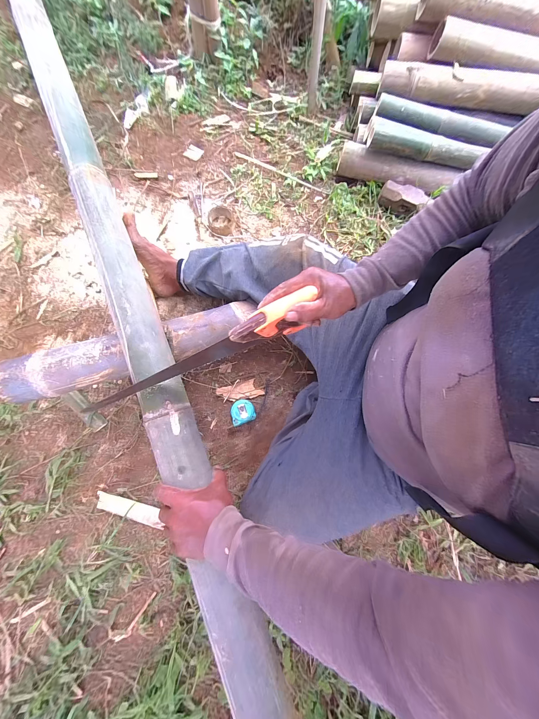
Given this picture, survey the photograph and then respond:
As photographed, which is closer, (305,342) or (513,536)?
(513,536)

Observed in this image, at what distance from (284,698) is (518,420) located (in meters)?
0.522

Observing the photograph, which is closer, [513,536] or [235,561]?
[513,536]

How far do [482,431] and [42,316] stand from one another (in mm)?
995

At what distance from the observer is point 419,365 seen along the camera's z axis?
27.9 cm

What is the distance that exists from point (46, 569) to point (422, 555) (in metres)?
0.826

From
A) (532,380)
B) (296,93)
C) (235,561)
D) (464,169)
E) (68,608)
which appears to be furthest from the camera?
(296,93)

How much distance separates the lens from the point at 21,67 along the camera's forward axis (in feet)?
3.219

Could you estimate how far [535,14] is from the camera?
68.6 cm

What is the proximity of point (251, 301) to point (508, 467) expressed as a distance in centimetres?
50.4

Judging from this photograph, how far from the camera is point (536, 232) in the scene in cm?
17.6

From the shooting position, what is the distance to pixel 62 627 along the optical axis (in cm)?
49.5

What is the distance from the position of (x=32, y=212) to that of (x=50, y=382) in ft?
2.336

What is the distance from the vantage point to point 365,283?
35.2cm

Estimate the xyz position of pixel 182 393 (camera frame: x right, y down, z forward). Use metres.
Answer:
(-0.166, 0.065, 0.472)

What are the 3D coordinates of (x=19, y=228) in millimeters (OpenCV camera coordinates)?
(-808, -423, 803)

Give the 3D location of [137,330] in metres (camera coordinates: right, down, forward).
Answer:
(-0.252, -0.055, 0.474)

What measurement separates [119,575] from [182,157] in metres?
1.227

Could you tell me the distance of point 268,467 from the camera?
1.620 feet

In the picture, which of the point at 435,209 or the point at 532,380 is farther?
the point at 435,209

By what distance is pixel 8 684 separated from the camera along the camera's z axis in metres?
0.477

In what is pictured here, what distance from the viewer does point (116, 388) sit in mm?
648

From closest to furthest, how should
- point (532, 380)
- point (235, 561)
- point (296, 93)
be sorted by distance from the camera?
point (532, 380) → point (235, 561) → point (296, 93)
